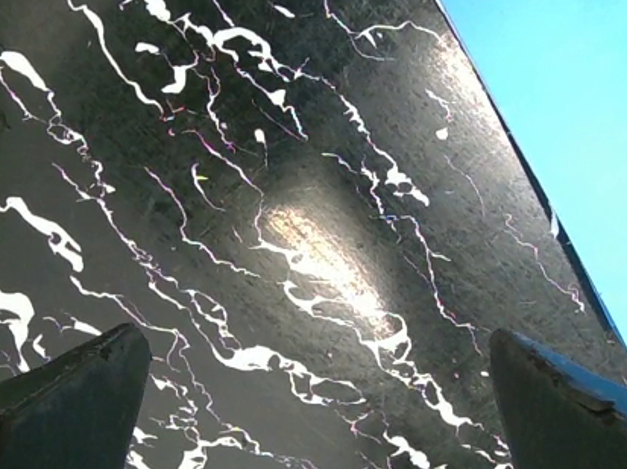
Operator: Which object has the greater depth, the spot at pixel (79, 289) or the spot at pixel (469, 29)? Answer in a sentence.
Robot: Between the spot at pixel (79, 289) and the spot at pixel (469, 29), the greater distance from the camera belongs to the spot at pixel (79, 289).
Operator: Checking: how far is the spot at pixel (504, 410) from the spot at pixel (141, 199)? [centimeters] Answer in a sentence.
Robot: The actual distance between the spot at pixel (504, 410) and the spot at pixel (141, 199) is close to 22.9 centimeters.
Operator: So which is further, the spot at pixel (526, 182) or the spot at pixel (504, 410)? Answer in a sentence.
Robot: Of the spot at pixel (526, 182) and the spot at pixel (504, 410), the more remote from the camera is the spot at pixel (526, 182).
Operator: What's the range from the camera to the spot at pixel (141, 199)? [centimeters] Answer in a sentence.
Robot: The distance from the camera to the spot at pixel (141, 199) is 31.1 centimeters.
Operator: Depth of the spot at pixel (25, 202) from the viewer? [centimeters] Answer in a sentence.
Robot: Looking through the camera, the spot at pixel (25, 202) is about 31.6 centimeters away.
